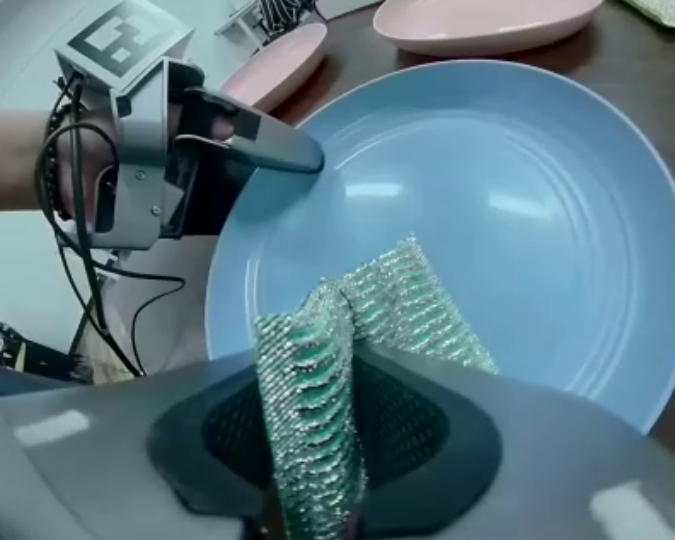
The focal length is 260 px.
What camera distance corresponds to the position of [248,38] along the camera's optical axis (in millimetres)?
2690

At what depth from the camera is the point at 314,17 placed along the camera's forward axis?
0.42m

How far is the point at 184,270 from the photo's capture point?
245 millimetres

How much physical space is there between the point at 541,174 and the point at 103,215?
0.790 feet

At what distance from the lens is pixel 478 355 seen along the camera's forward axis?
0.11m

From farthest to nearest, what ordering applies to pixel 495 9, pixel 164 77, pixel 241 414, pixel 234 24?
pixel 234 24 > pixel 495 9 > pixel 164 77 > pixel 241 414

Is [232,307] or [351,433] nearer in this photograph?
[351,433]

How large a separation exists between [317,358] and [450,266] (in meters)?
0.08

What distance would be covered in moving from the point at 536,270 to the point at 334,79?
0.29 m

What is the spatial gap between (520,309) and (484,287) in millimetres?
19

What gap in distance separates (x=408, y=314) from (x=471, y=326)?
0.103 feet

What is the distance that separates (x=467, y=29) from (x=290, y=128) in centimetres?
21.8

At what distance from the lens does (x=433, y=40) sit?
147 millimetres

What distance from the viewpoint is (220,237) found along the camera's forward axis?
180mm

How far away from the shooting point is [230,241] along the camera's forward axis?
181 millimetres

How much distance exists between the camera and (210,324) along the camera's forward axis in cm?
15.5

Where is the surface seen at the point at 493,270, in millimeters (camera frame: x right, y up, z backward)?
(74, -2, -114)

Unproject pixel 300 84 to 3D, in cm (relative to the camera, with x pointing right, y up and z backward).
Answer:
(-4.5, 22.8, -26.5)

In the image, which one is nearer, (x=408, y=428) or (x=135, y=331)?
(x=408, y=428)

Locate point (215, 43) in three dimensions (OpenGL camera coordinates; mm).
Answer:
(-1654, 2984, -2426)

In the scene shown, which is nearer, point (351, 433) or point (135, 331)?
point (351, 433)

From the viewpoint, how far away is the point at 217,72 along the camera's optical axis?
262.4 centimetres

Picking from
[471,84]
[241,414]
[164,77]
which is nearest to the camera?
[241,414]
